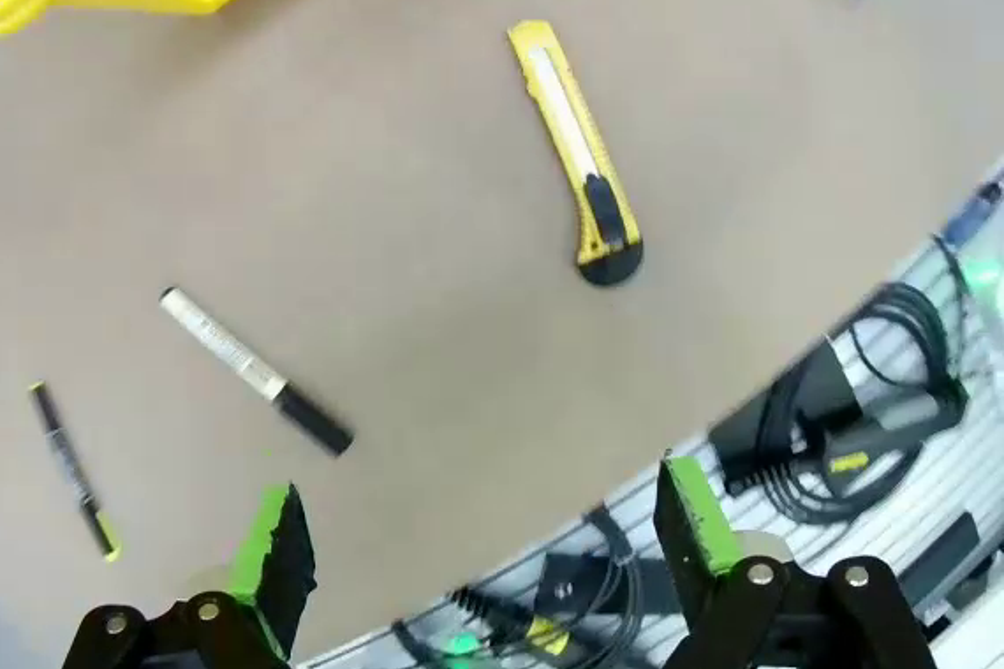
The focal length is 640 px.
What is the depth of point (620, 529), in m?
0.496
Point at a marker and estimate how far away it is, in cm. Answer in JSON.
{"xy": [289, 400], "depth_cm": 34.9}
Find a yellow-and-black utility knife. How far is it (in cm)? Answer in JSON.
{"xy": [610, 243], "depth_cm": 32.4}
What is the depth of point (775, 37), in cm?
31.0
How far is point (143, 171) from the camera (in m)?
0.337
